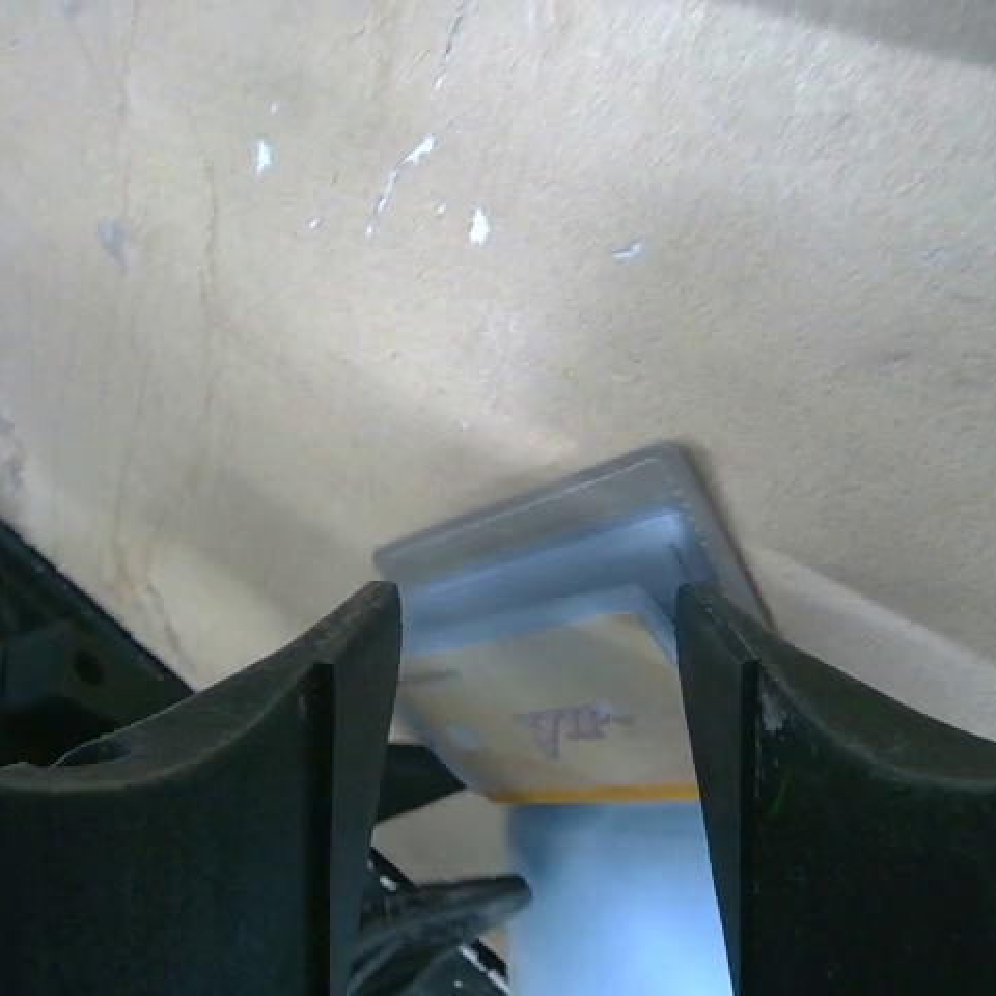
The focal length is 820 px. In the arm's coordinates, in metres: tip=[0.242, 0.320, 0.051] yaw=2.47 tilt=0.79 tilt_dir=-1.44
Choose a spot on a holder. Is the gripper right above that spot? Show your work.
Holder: at (548, 561)
Where the gripper would land: (621, 541)
Offset right in the picture ≈ -0.018 m
Offset up in the picture ≈ -0.009 m
Picture right, in the arm's axes = (cos(yaw), sin(yaw)) = (cos(2.47), sin(2.47)) = (-0.783, 0.622)
Picture up, in the arm's axes = (-sin(yaw), cos(yaw)) = (-0.622, -0.783)
Move = offset right × picture right + offset up × picture up = -0.018 × (-0.783, 0.622) + (-0.009) × (-0.622, -0.783) = (0.020, -0.004) m
Target = tip + move = (0.242, 0.320) + (0.020, -0.004) = (0.262, 0.316) m
Distance to move = √(0.020² + (-0.004)²) = 0.02040 m
Lined up (within 0.02 m)? 0.02040 ≥ 0.02, so no
